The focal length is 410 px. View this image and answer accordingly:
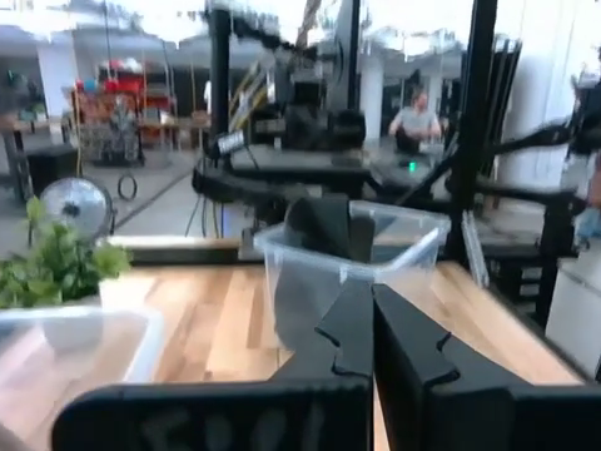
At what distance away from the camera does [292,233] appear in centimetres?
53.4

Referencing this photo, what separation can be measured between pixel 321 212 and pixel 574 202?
1.976 ft

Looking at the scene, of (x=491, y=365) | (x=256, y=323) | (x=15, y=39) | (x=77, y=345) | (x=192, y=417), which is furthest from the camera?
(x=15, y=39)

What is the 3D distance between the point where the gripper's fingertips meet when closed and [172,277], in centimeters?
53.1

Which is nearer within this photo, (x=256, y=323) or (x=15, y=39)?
(x=256, y=323)

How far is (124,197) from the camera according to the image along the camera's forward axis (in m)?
3.27

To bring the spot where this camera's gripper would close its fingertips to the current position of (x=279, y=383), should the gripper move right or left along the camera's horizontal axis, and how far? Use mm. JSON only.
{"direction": "left", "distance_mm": 22}

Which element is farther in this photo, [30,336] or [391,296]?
[30,336]

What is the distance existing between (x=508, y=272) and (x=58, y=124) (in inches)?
170.20

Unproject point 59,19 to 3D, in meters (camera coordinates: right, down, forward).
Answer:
(-2.120, -1.824, 3.784)

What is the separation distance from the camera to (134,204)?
123.23 inches

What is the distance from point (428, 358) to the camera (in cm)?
6.4

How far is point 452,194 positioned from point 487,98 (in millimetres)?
197

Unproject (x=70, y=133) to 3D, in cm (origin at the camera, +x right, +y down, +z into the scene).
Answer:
(-217.6, -87.7, 406.1)

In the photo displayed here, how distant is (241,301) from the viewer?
0.54 metres

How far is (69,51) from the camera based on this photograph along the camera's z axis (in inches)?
152.59

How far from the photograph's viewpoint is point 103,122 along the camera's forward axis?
4.09 metres

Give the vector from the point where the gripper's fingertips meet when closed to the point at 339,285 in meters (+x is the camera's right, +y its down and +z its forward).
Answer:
(0.025, 0.047, 0.345)

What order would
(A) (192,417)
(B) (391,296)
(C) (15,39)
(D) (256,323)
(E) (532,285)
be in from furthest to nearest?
1. (C) (15,39)
2. (E) (532,285)
3. (D) (256,323)
4. (B) (391,296)
5. (A) (192,417)

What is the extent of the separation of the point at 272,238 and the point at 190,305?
13.5 centimetres

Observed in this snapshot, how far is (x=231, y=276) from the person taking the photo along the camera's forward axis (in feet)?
1.97

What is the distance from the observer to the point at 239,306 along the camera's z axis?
0.53 m

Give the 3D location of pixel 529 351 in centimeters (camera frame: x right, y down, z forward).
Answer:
(28.8, 15.9, 48.3)

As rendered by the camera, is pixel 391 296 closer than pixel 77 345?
Yes

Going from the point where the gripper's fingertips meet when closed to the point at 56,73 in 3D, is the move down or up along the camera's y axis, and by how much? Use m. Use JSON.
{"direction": "up", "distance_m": 1.409}

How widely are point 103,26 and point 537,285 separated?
4265 millimetres

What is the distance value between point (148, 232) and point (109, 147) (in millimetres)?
1954
